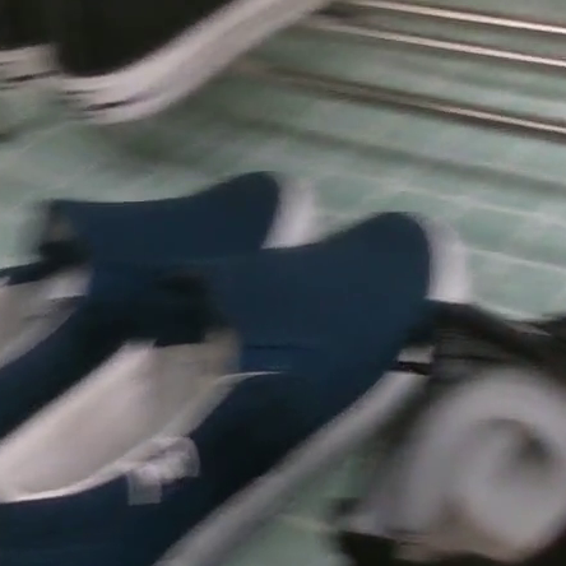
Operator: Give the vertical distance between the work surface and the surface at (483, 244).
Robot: around 0.0 cm
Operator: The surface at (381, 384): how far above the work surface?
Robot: around 3.3 cm
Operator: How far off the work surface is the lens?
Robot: around 32.3 cm
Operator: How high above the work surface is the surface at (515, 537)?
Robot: around 3.2 cm
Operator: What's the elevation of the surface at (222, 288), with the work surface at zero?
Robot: around 7.9 cm
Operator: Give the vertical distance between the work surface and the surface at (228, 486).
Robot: around 3.9 cm
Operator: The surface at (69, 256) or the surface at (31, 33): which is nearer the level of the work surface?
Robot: the surface at (69, 256)
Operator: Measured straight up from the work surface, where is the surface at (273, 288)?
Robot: around 7.2 cm
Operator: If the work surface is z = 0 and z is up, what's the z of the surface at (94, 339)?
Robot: around 4.9 cm
